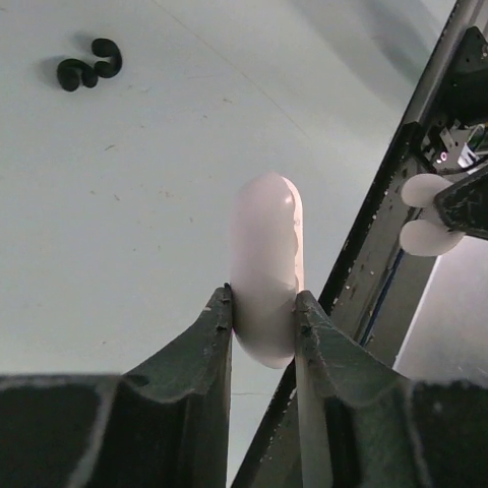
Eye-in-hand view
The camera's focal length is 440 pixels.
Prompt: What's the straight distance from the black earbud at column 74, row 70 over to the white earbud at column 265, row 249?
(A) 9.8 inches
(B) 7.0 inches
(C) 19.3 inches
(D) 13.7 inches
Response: A

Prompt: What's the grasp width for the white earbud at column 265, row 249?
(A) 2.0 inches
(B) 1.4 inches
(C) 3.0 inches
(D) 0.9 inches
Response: D

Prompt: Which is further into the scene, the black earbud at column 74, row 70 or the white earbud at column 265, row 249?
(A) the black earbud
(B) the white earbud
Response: A

